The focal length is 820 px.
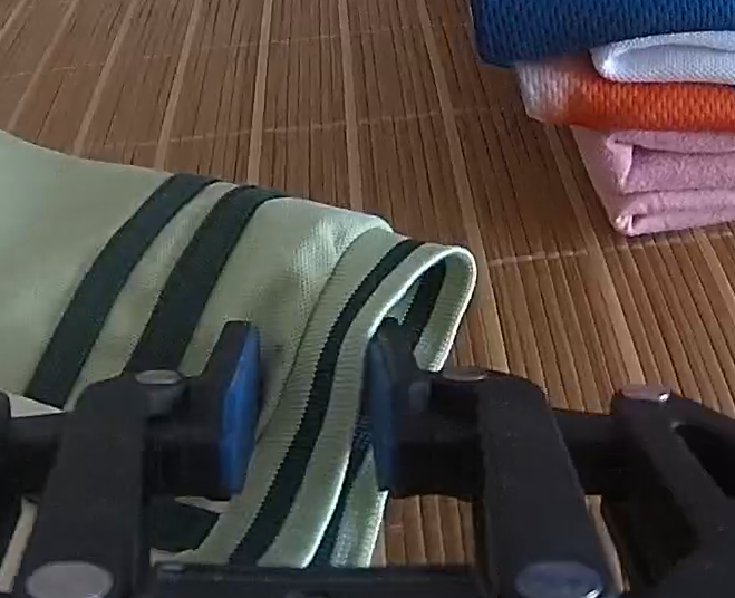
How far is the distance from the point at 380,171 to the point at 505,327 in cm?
6.3

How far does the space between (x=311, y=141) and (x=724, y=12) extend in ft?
0.400

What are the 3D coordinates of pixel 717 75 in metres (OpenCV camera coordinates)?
(0.075, -0.044, 0.160)

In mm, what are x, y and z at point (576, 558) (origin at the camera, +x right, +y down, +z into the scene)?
(17, 22, 65)

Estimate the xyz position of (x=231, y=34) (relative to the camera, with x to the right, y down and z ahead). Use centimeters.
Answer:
(-4.8, -9.4, 28.2)

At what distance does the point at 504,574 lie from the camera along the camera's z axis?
63 mm

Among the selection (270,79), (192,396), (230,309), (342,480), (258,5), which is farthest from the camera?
(258,5)

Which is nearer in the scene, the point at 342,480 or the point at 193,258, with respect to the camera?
the point at 342,480

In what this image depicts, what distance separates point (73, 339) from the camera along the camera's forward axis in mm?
173

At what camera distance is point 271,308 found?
0.163 m

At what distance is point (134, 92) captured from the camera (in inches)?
10.28

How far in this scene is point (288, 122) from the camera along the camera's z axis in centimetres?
24.1

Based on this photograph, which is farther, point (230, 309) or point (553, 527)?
point (230, 309)

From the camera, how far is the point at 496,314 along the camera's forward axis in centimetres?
18.3

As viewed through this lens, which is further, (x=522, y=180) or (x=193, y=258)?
(x=522, y=180)

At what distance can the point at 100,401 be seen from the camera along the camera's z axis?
0.089m

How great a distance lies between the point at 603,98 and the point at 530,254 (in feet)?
0.141

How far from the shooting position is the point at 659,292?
18.1 centimetres

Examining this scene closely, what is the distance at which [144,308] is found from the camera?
0.577ft

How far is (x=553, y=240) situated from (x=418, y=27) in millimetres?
113

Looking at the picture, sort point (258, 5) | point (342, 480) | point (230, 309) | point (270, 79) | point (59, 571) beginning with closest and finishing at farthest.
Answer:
1. point (59, 571)
2. point (342, 480)
3. point (230, 309)
4. point (270, 79)
5. point (258, 5)

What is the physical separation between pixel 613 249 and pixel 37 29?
24.2 cm

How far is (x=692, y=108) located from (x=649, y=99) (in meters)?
0.010
